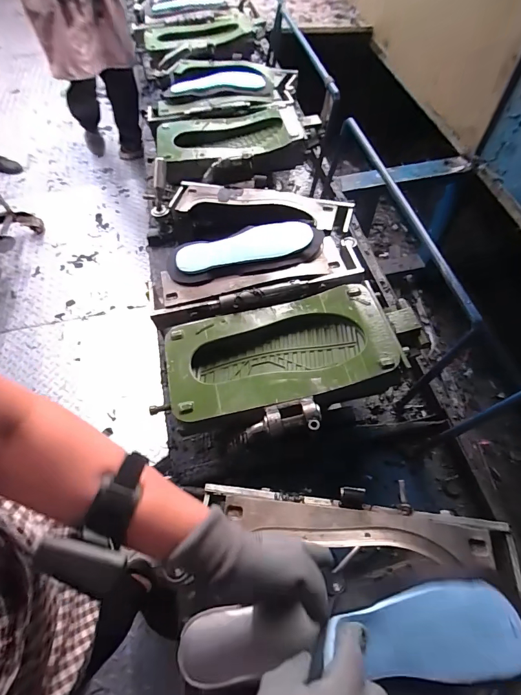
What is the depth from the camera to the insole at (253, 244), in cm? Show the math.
Opposite edges: (175, 259), (313, 233)
Physical size across the view ≈ 24.8 cm
Apparent size = √((313 − 175)² + (259 − 233)²) = 140 px
Focal length ≈ 370 px
Depth = focal length × physical size ÷ apparent size = 370 × 24.8 ÷ 140 = 65.5 cm
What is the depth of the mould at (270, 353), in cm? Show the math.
Opposite edges: (168, 387), (395, 332)
Physical size across the view ≈ 36.1 cm
Apparent size = √((395 − 168)² + (387 − 332)²) = 234 px
Depth = focal length × physical size ÷ apparent size = 370 × 36.1 ÷ 234 = 57.1 cm
